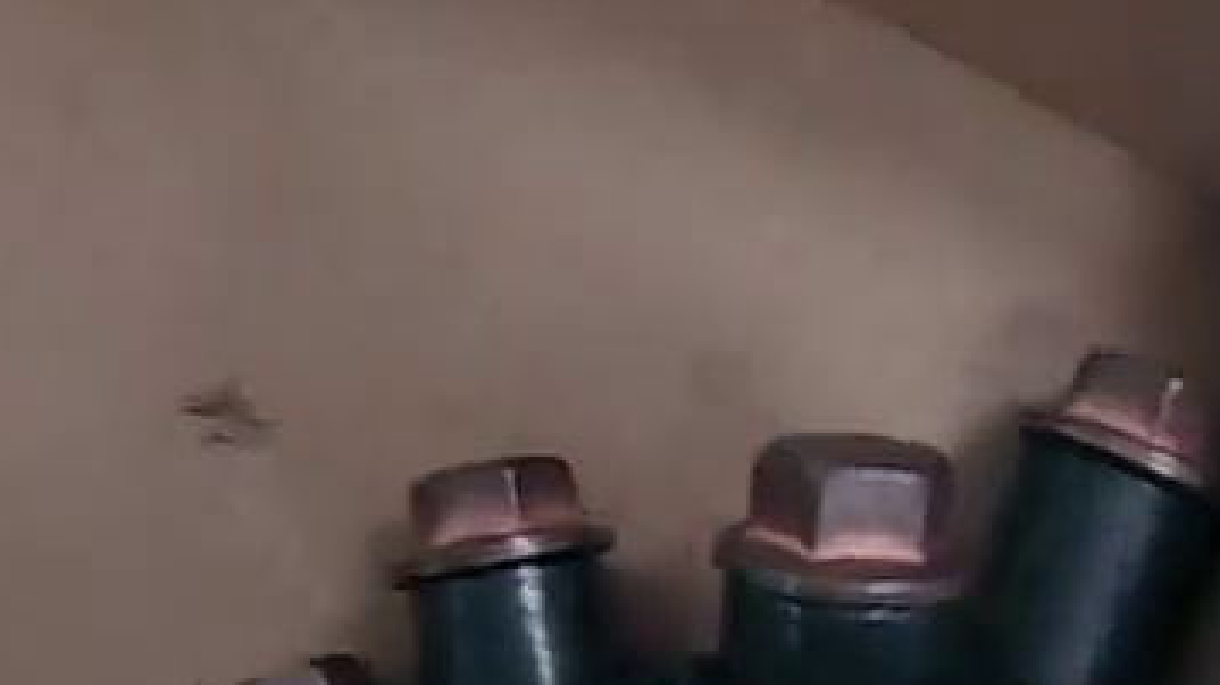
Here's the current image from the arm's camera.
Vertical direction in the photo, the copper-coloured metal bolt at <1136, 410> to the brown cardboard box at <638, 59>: up.
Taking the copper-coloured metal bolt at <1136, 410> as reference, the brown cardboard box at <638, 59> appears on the left side in the photo.
